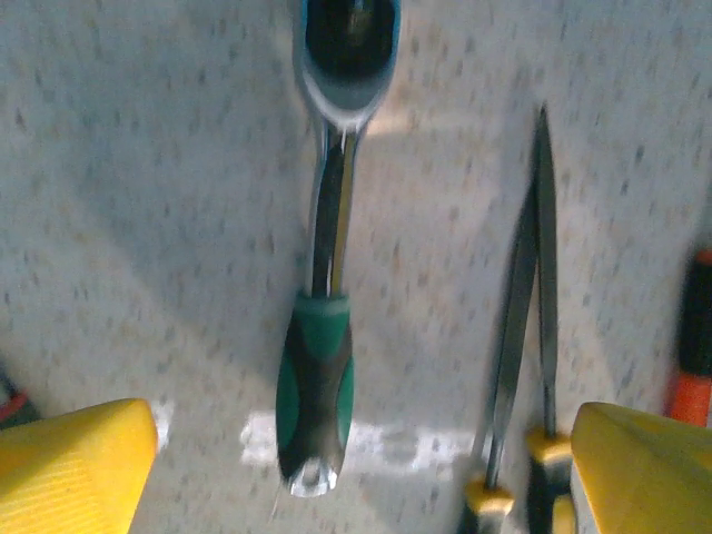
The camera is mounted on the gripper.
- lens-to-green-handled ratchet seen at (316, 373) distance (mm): 127
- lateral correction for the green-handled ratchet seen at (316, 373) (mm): left by 13
